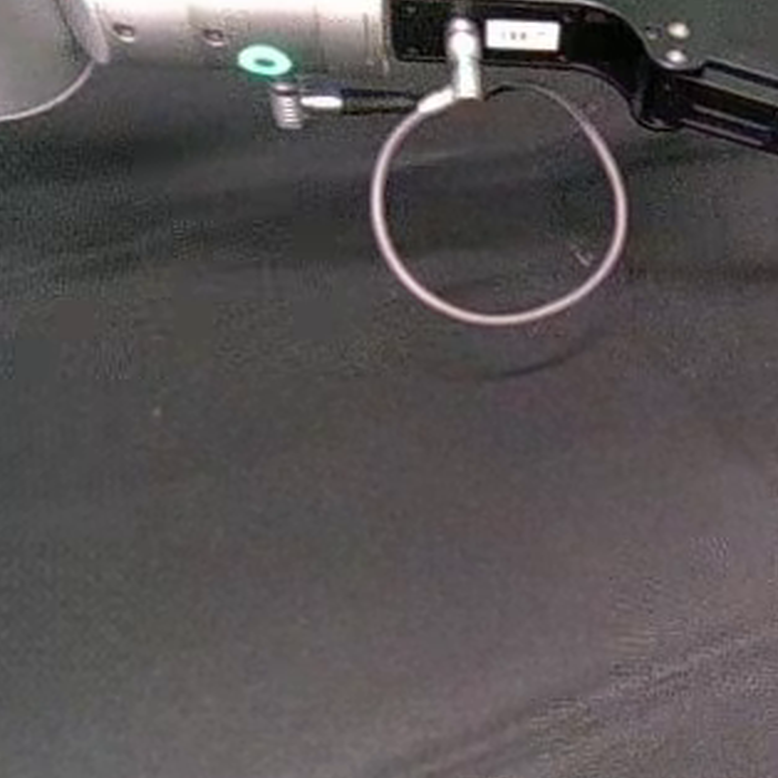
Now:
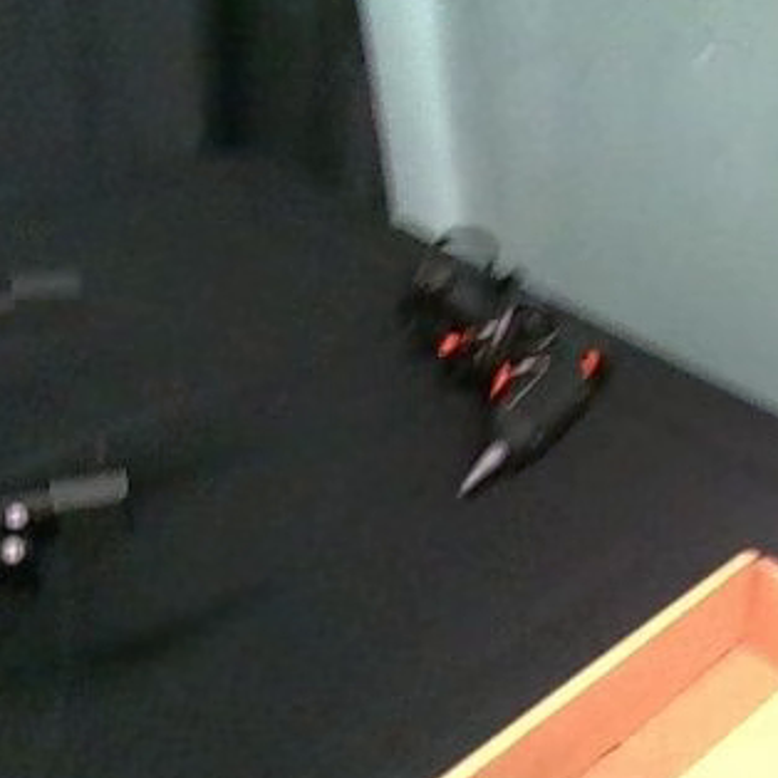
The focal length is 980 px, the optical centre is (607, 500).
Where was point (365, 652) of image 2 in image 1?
out of view
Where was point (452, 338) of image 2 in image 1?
out of view
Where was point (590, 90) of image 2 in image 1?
out of view
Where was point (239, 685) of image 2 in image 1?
out of view
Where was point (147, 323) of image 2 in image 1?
[739, 17]
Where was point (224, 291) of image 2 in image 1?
out of view
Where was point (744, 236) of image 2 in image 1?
out of view
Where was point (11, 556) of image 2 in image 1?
out of view
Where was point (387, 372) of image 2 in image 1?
out of view
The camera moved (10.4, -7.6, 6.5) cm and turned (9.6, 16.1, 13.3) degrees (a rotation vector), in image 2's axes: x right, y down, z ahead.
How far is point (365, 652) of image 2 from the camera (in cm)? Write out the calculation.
In image 1: out of view, so can't triangulate
Depth by eye ≈ 34.0 cm
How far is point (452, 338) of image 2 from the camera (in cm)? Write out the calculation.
In image 1: out of view, so can't triangulate
Depth by eye ≈ 45.7 cm
